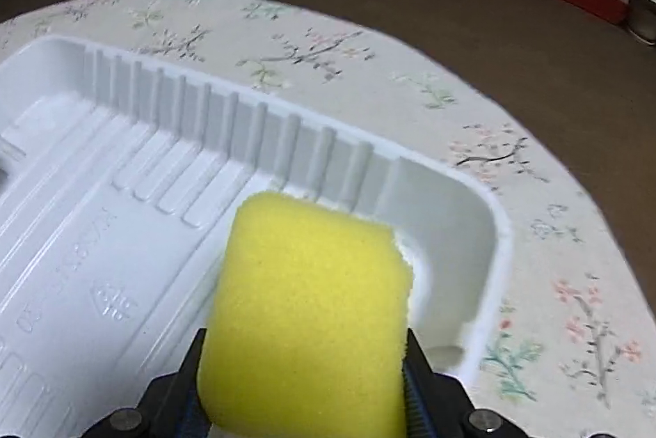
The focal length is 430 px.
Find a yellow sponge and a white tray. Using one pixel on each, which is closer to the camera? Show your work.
Yellow sponge: at (303, 347), depth ~ 10.0 cm
White tray: at (29, 306), depth ~ 15.2 cm
Compare the depths: 10.0 < 15.2
Closer to the camera: yellow sponge
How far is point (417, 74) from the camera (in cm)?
23.0
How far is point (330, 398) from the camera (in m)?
0.095
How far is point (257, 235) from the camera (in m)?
0.117
